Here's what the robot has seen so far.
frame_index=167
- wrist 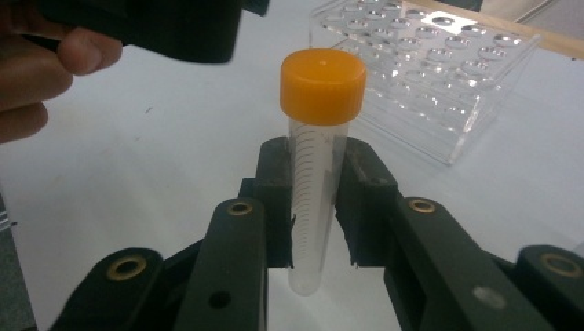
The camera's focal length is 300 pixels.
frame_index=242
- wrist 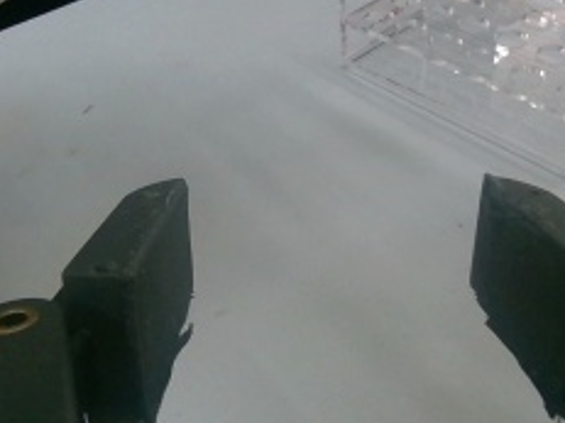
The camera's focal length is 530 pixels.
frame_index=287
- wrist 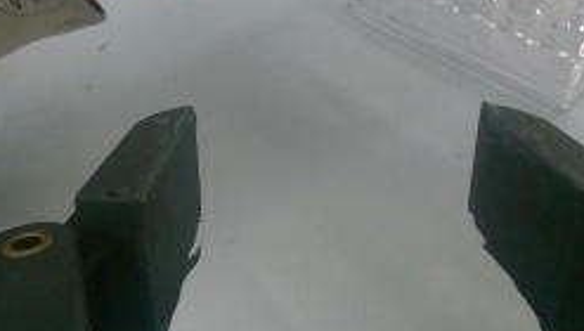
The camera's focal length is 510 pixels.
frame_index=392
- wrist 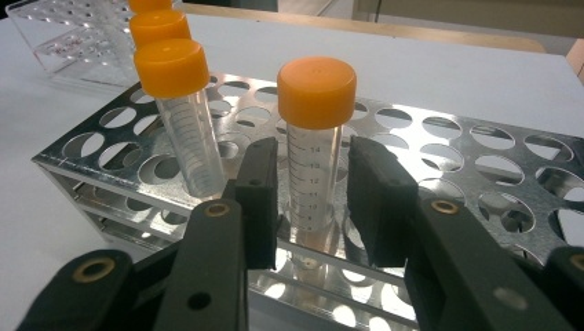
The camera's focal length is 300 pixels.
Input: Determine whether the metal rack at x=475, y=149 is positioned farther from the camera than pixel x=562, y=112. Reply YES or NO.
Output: NO.
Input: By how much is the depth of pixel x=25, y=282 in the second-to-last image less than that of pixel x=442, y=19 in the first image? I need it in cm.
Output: 17.3cm.
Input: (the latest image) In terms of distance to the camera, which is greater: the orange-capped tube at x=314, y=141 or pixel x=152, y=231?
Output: Pixel x=152, y=231.
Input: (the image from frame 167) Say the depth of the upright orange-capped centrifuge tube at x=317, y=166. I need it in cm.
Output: 8.0cm.
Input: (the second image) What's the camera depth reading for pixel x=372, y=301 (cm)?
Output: 21.7cm.
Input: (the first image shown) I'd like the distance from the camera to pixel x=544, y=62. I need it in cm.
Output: 31.1cm.
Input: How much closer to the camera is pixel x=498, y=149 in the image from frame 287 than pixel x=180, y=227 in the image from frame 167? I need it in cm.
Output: 10.9cm.
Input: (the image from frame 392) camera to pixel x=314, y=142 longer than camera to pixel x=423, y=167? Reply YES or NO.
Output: NO.
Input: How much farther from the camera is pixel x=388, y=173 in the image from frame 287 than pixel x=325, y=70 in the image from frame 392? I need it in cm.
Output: 16.1cm.
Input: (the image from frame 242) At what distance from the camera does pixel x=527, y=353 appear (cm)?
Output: 8.9cm.
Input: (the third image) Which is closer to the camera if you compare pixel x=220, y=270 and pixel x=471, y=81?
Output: Pixel x=220, y=270.
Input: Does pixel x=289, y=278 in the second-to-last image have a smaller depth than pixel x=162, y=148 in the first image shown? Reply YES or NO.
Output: YES.
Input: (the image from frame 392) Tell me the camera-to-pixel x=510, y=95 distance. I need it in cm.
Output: 29.7cm.
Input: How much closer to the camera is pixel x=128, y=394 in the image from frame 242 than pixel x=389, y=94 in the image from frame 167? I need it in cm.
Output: 16.5cm.
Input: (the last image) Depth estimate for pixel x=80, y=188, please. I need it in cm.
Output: 16.0cm.
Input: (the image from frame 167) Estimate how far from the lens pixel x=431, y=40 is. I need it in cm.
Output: 21.3cm.
